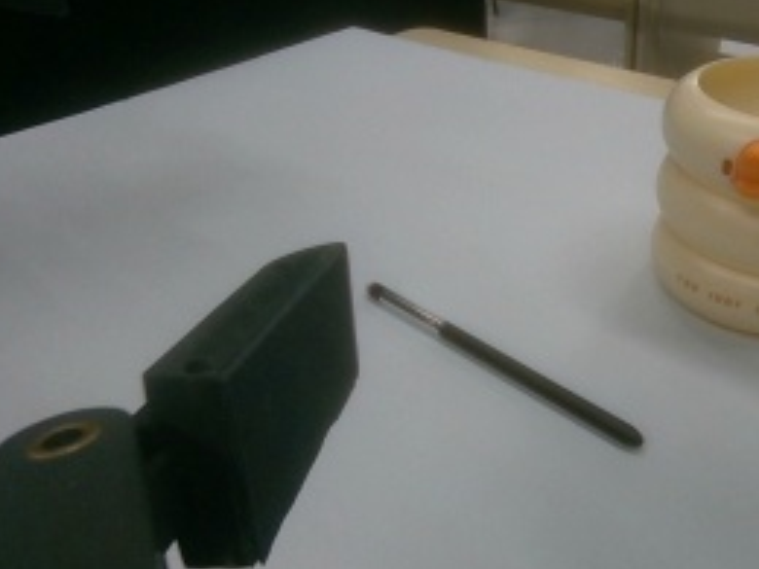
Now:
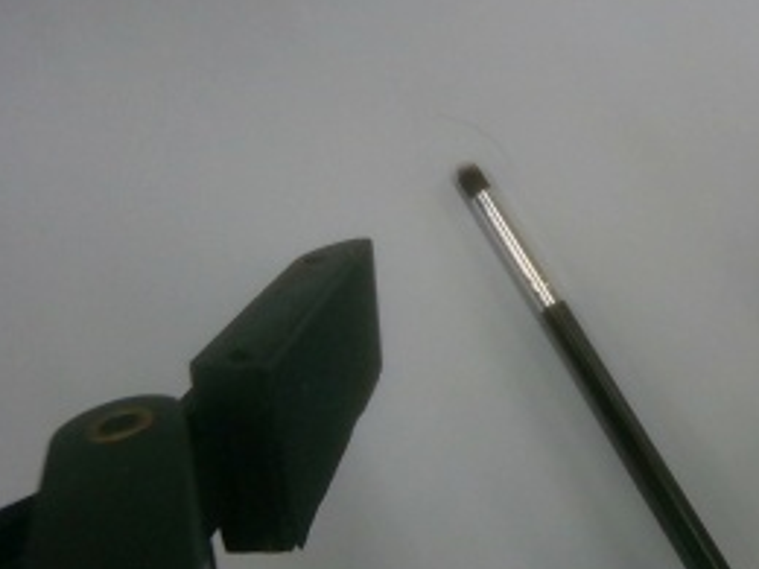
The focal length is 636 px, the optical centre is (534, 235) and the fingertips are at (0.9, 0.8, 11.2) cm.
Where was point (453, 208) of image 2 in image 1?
[369, 309]
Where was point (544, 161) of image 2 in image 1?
[417, 274]
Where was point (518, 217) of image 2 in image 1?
[410, 300]
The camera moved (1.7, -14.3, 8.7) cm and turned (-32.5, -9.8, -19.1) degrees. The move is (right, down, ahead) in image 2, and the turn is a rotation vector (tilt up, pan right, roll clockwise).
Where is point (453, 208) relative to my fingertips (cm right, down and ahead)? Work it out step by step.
In image 1: (369, 309)
Lens distortion: small
Without the rotation = (369, 309) rotated by (32.5, 9.8, 19.1) degrees = (518, -111)
Parallax in y = -111 − 208 = -319 px
Pixels from centre = -111 − 235 = -346 px
Depth = (focal length × move down − pixels from centre × move ahead) / parallax = (636 × (-14.3) − (-346) × 8.7) / (-319) = (-9094.8 − (-3010.2)) / (-319) = -6084.6 / (-319) = 19.1 cm
Right of the camera = (x − centre x) × depth / focal length = (453 − 534) × 19.1 / 636 = -2.4 cm
Down from the camera = (y − centre y) × depth / focal length = (208 − 235) × 19.1 / 636 = -0.8 cm
Offset = (right, down, depth) − fingertips = (-2.4, -0.8, 19.1) − (0.9, 0.8, 11.2) = (-3.3, -1.6, 7.9) cm
Between the fingers? no
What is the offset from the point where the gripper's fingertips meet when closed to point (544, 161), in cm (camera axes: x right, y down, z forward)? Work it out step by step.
In image 1: (417, 274)
Lens distortion: small
Without the rotation = (417, 274) rotated by (32.5, 9.8, 19.1) degrees = (579, -137)
Parallax in y = -137 − 161 = -298 px
Pixels from centre = -137 − 235 = -372 px
Depth = (focal length × move down − pixels from centre × move ahead) / parallax = (636 × (-14.3) − (-372) × 8.7) / (-298) = (-9094.8 − (-3236.4)) / (-298) = -5858.4 / (-298) = 19.7 cm
Right of the camera = (x − centre x) × depth / focal length = (544 − 534) × 19.7 / 636 = 0.3 cm
Down from the camera = (y − centre y) × depth / focal length = (161 − 235) × 19.7 / 636 = -2.3 cm
Offset = (right, down, depth) − fingertips = (0.3, -2.3, 19.7) − (0.9, 0.8, 11.2) = (-0.6, -3.1, 8.5) cm
Between the fingers? no
